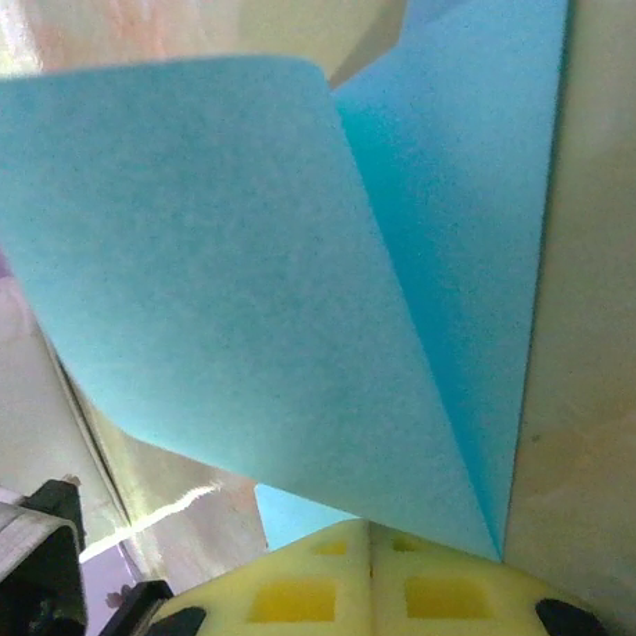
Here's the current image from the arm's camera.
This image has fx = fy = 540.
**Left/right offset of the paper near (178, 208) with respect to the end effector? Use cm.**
left 2.2

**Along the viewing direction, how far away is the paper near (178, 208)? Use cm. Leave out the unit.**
5.9

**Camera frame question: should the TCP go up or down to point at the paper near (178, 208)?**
up

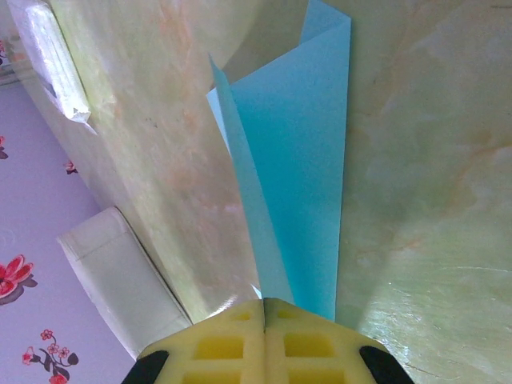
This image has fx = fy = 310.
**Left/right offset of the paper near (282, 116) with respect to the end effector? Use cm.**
right 0.7

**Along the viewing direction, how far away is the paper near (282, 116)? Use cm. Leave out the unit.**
11.5

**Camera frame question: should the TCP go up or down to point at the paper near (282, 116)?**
up

